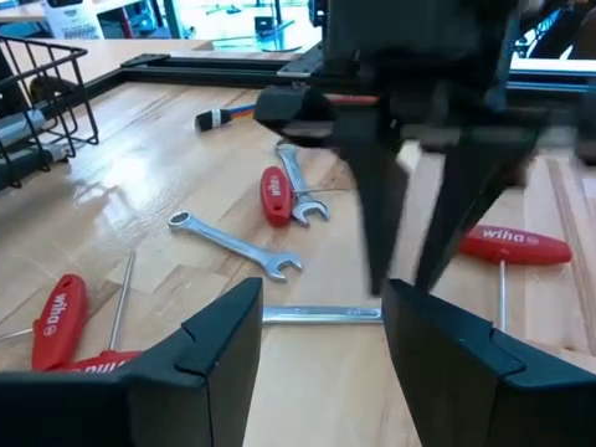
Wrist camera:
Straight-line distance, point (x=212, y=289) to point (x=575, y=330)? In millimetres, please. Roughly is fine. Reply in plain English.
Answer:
In the real scene, point (x=212, y=289) and point (x=575, y=330) are separated by 214 mm, point to point.
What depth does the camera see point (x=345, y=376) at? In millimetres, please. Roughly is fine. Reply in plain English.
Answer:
The depth at point (x=345, y=376) is 211 mm.
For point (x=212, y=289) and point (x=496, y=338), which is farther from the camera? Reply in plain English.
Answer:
Between point (x=496, y=338) and point (x=212, y=289), the one that lies farther from the camera is point (x=212, y=289).
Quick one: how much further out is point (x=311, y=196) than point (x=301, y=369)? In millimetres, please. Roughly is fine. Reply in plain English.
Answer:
Point (x=311, y=196) sits deeper in the scene than point (x=301, y=369), by 132 mm.
